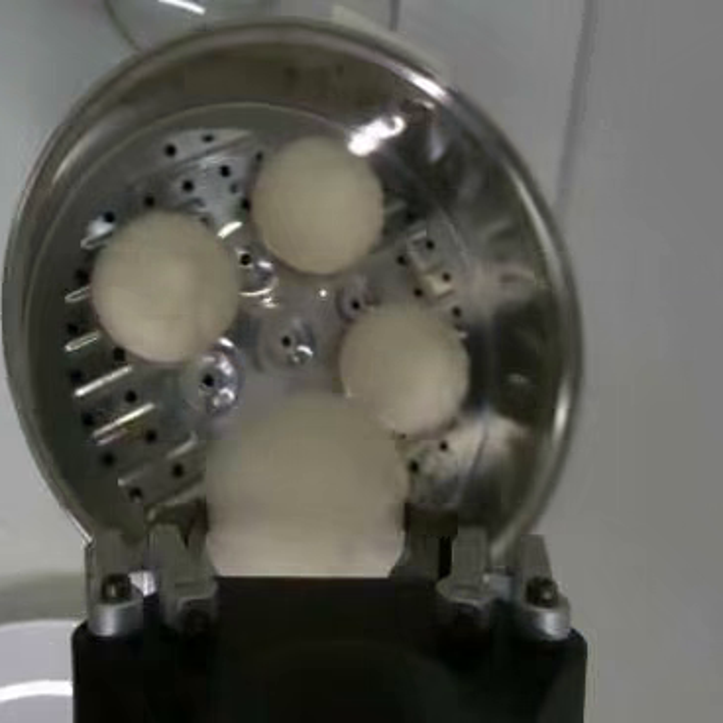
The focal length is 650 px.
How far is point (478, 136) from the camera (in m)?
0.347
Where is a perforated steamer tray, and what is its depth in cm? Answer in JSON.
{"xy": [166, 138], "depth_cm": 36.1}
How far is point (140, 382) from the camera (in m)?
0.342
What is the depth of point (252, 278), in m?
0.365
